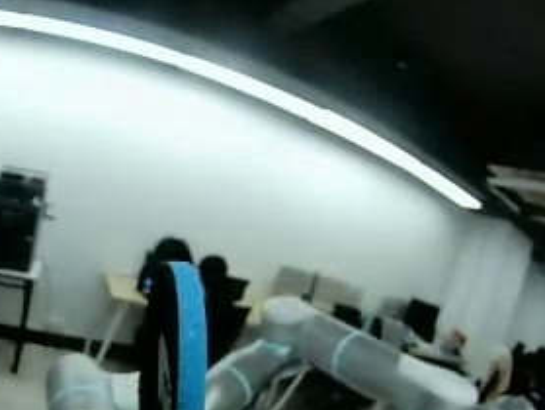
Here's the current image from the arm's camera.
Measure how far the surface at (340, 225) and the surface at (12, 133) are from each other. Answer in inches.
121.4 in
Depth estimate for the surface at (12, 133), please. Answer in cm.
269.4 cm
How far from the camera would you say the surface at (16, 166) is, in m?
2.719 m
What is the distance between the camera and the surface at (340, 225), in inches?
162.0 in
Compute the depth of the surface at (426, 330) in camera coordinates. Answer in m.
4.474 m
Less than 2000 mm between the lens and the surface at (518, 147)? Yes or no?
no
